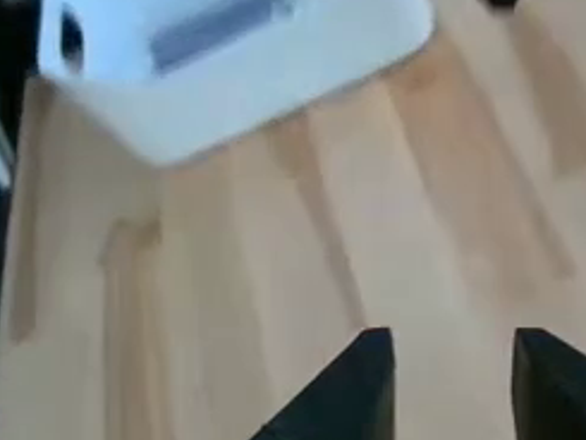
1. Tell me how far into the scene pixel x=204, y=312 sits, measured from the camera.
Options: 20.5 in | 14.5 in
14.5 in
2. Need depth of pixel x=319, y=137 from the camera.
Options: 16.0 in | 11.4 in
16.0 in
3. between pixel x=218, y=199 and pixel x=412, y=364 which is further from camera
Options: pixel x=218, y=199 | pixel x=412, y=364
pixel x=218, y=199
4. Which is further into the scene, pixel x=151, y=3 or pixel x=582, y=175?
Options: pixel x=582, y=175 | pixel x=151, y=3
pixel x=151, y=3
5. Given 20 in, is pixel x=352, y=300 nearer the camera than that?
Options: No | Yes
Yes
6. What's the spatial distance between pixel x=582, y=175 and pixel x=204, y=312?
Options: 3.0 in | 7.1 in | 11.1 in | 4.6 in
7.1 in
